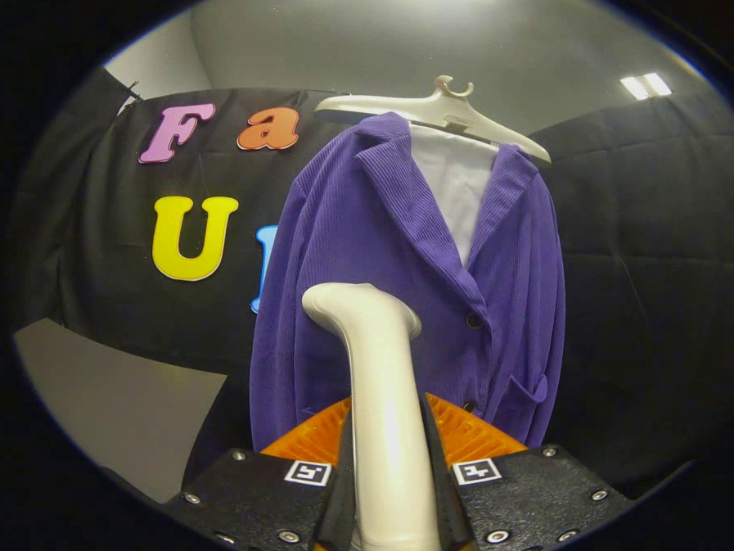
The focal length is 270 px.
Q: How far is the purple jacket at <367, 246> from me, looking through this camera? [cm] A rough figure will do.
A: Roughly 26 centimetres from the viewpoint.
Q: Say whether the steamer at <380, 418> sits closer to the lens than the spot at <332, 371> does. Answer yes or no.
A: Yes.
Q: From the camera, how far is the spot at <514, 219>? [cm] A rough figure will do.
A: That's 28 centimetres.
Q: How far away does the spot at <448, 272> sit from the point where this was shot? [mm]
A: Looks like 239 millimetres.
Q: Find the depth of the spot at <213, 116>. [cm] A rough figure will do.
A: 68 centimetres from the camera.
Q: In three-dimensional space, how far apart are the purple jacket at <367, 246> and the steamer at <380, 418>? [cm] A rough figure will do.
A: 19 centimetres
